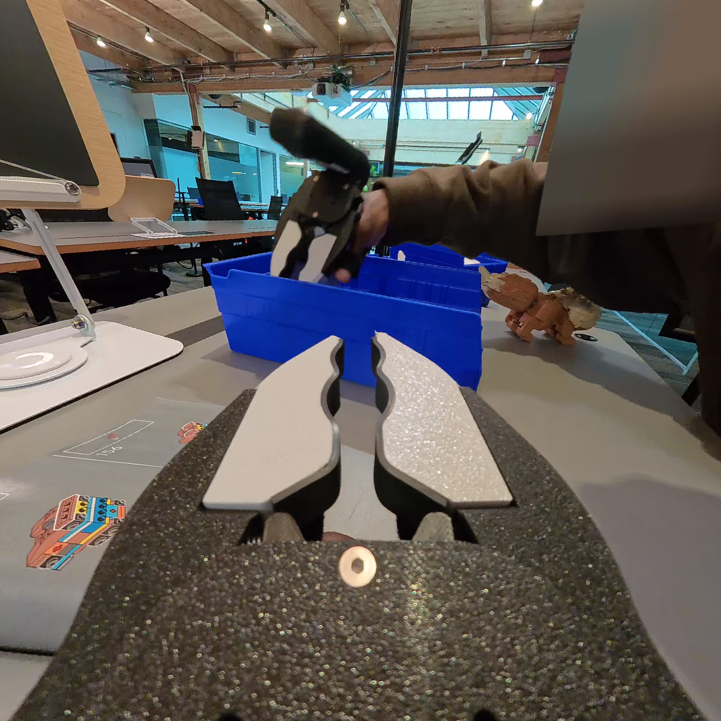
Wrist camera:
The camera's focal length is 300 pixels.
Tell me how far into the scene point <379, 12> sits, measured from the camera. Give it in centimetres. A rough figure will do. 384
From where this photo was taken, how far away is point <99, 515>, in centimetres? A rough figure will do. 14
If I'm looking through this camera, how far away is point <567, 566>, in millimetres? 53
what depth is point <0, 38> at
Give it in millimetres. 273
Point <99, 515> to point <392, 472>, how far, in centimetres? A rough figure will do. 15
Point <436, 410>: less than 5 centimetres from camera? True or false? false
